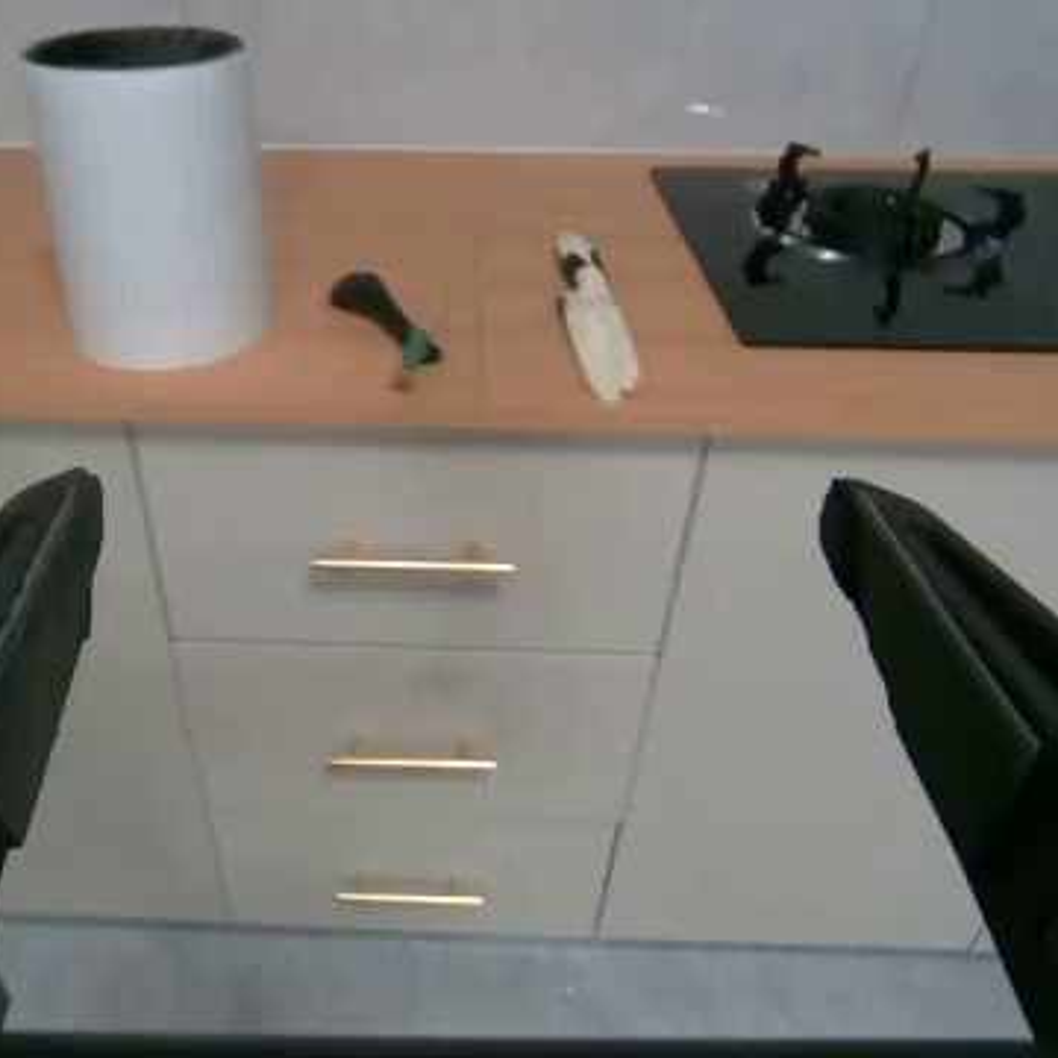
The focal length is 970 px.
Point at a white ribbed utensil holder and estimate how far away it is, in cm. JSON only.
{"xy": [151, 189], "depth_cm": 56.5}
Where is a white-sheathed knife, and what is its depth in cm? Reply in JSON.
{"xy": [598, 318], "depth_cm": 66.9}
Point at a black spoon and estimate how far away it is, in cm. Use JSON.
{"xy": [368, 301], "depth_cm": 68.8}
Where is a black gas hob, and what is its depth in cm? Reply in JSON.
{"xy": [991, 236], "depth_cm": 81.0}
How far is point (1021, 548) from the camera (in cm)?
67.4
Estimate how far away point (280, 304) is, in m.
0.711
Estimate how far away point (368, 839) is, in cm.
90.2
